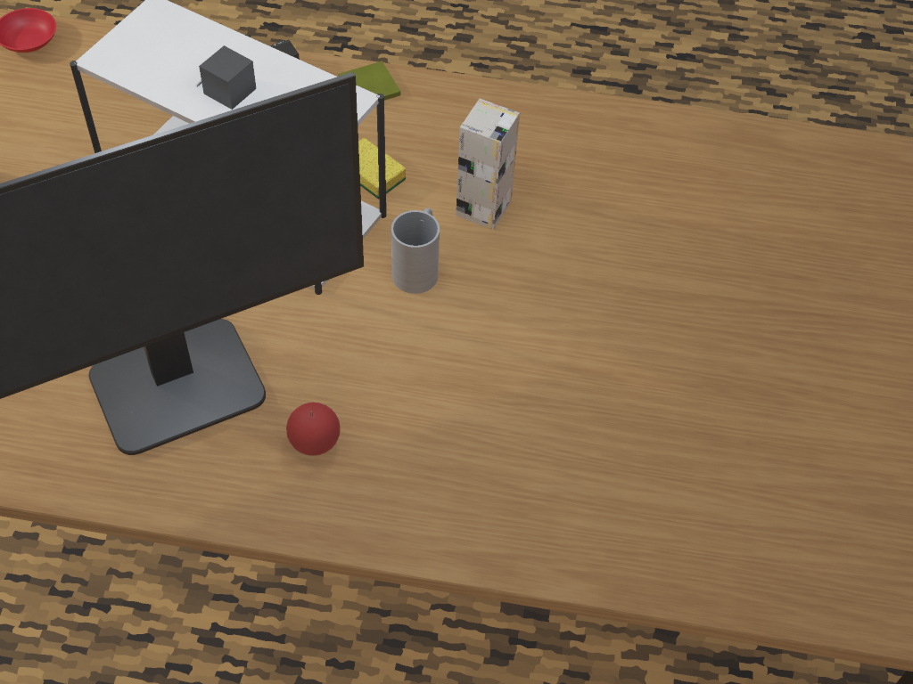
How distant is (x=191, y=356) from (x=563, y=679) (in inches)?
36.31

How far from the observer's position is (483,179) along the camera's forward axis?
197.4cm

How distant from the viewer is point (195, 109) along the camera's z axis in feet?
6.004

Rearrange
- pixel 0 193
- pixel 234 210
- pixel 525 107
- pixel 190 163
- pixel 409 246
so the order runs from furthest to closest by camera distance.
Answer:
pixel 525 107 → pixel 409 246 → pixel 234 210 → pixel 190 163 → pixel 0 193

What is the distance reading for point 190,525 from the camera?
1739 mm

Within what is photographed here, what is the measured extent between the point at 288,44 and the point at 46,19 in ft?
1.435

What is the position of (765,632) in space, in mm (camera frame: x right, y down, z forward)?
(398, 375, 1675)

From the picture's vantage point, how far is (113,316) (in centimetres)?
168.1

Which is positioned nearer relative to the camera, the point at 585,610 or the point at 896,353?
the point at 585,610

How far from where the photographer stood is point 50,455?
5.889 feet

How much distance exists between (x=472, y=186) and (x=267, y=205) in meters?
0.440

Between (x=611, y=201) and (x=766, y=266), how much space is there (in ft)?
0.877

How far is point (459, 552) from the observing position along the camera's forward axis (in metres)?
1.728

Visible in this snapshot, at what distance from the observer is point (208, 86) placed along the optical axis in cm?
182.7

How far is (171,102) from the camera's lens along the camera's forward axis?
1836mm

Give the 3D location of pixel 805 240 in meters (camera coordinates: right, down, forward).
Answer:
(0.554, -0.161, 2.063)

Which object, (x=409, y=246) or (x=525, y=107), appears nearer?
(x=409, y=246)
